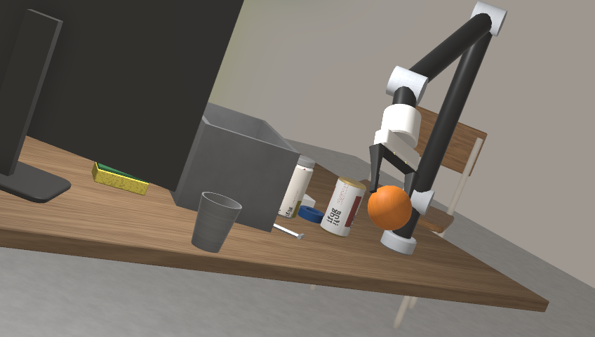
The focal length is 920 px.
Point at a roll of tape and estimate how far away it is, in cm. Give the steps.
Location: (311, 214)
Edges: (298, 209), (322, 219)
Size in pixels = √((322 − 298)² + (219 − 209)²) = 26 px
Actual size ≈ 5.7 cm
Depth = focal length × actual size / size in pixels = 920 × 5.7 / 26 = 201.7 cm
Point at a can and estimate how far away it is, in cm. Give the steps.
Location: (343, 207)
Edges: (332, 233), (353, 179)
Size in pixels = √((353 − 332)² + (233 − 179)²) = 58 px
Actual size ≈ 12.7 cm
Depth = focal length × actual size / size in pixels = 920 × 12.7 / 58 = 201.4 cm
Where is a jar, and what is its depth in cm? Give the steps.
Location: (297, 187)
Edges: (285, 217), (308, 158)
Size in pixels = √((308 − 285)² + (217 − 158)²) = 63 px
Actual size ≈ 14.0 cm
Depth = focal length × actual size / size in pixels = 920 × 14.0 / 63 = 204.4 cm
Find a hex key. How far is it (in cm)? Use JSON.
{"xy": [288, 232], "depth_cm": 187.9}
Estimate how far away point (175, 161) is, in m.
1.529
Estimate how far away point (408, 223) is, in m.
2.089
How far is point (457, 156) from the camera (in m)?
4.035
